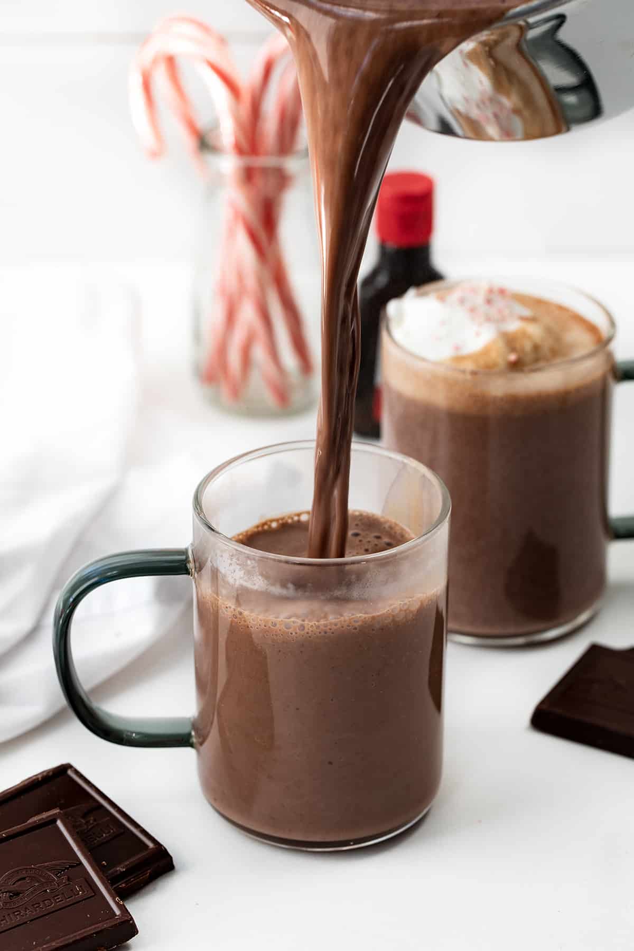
how long is the bottle with red cap at [392, 277] actually, not in the image
I need it in mm. Return JSON.
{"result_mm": 101}

Quick one: the bottle with red cap at [392, 277] or the glass mug at [302, 655], which is farther out from the camera? Return JSON.
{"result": "bottle with red cap"}

How much is the width of the red bottle cap at [405, 209] (mm)? Return JSON.
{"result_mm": 21}

how big is the candy cane at [247, 187] lengthwise
I need it in mm. Return JSON.
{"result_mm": 151}

Sanity check: how long is the glass jar at [257, 283] really (mm)? Return JSON.
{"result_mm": 103}

How far off is the red bottle cap at [405, 209] from whoever took this picture (mm)? Return JSON.
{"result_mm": 726}

Determine the physical width of the glass jar at [257, 283]. I need it in mm. Return JSON.
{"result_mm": 49}

